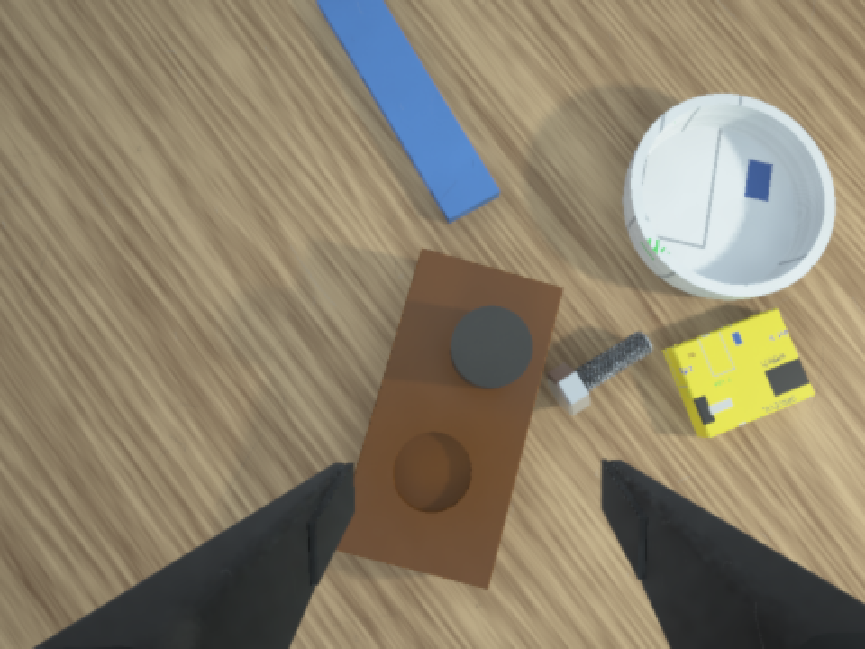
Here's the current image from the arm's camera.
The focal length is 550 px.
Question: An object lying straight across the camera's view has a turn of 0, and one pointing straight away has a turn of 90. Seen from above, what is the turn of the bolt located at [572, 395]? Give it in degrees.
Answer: ~30°

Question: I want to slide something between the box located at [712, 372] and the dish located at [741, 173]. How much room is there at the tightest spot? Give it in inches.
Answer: ~0.3 inches

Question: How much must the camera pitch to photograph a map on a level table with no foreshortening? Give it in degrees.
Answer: ~9°

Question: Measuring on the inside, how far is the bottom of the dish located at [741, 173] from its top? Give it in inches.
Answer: ~0.7 inches

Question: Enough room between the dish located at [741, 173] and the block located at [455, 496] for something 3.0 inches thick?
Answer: No

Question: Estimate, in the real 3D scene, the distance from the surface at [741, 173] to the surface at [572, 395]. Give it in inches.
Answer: ~5.5 inches

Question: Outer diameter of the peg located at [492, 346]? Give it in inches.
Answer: ~1.2 inches

